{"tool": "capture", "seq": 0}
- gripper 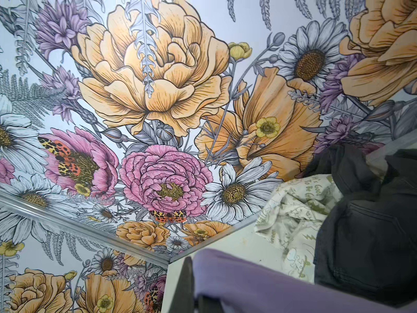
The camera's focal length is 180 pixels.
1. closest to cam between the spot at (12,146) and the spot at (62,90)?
The spot at (62,90).
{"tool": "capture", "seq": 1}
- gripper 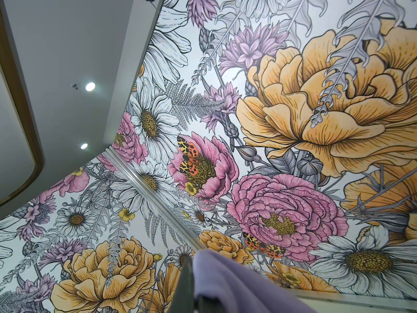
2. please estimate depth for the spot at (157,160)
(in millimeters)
730 millimeters.
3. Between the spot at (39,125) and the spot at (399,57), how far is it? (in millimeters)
2525 millimeters.
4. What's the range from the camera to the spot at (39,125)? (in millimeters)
1732 millimeters.
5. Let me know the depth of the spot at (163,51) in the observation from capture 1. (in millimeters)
475 millimeters.
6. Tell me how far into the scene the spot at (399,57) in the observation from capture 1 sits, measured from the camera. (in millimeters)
297 millimeters.
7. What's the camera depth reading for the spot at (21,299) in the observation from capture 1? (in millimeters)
484 millimeters.
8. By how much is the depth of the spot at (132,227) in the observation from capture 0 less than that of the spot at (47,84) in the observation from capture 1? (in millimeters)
717 millimeters.
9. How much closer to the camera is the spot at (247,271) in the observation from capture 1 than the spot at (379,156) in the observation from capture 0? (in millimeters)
398 millimeters.
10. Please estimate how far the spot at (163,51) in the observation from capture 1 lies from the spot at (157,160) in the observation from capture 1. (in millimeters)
391 millimeters.
